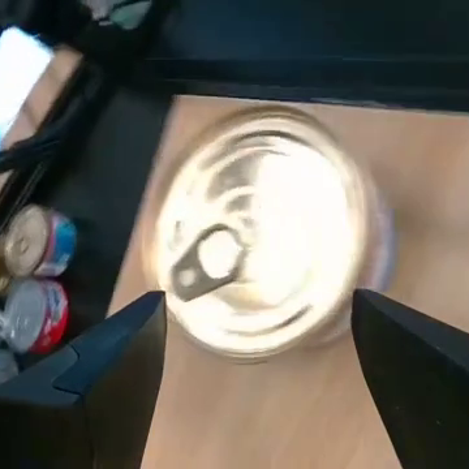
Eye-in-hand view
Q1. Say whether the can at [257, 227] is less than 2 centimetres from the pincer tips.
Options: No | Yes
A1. No

